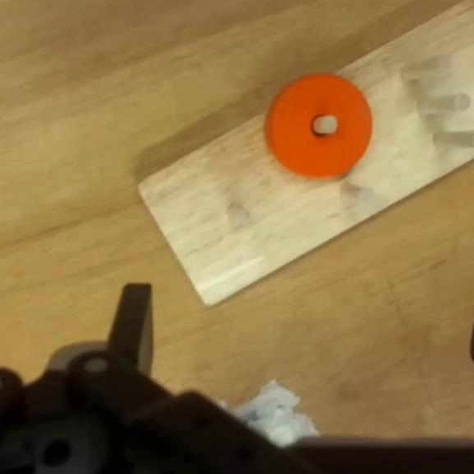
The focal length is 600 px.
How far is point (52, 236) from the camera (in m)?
0.23
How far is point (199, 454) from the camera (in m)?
0.08
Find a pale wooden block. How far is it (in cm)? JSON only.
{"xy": [227, 173], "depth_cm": 22.0}
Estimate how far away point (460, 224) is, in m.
0.24
